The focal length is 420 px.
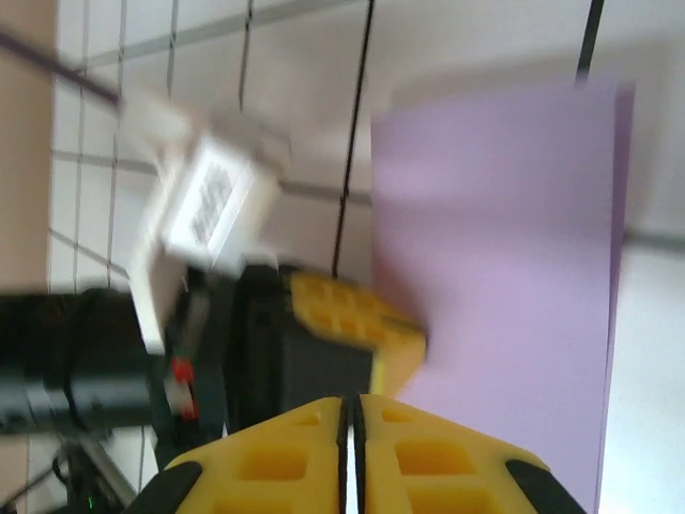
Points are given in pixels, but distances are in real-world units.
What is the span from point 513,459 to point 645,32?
14.0 centimetres

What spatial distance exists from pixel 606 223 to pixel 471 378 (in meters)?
0.077

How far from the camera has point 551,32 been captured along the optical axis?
0.149 meters

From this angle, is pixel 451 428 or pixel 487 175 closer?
pixel 451 428

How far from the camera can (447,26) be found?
175 millimetres

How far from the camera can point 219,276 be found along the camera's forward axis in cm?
16.3

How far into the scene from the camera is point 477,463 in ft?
0.205

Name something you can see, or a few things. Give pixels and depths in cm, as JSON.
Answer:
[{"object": "sheet", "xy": [503, 246], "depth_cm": 16.2}]

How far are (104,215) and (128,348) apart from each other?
33.7cm

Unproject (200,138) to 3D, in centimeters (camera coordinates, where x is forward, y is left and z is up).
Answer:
(11.3, 3.8, 3.3)

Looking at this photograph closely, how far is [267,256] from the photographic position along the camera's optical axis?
25.6cm

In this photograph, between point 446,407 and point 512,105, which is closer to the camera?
point 512,105

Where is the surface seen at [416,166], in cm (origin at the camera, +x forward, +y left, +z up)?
(18.6, -3.3, 4.2)

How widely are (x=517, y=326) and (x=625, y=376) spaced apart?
0.037m

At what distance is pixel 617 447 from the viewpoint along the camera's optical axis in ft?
0.456

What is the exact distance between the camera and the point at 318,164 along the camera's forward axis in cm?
22.6

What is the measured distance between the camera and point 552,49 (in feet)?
0.487

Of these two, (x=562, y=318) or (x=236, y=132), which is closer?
(x=236, y=132)
